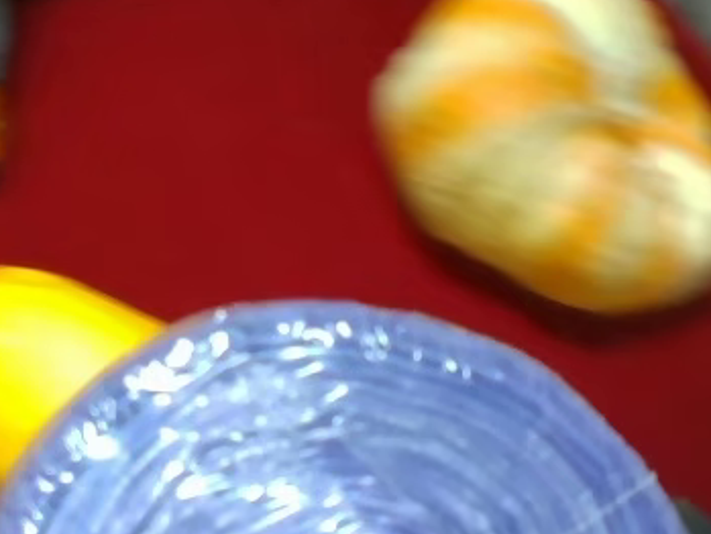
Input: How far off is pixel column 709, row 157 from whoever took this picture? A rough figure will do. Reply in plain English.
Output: 15 in, roughly.
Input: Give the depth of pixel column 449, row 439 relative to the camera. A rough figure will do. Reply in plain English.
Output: I'd estimate 4 in.
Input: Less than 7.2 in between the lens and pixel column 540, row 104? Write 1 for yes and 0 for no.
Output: 0
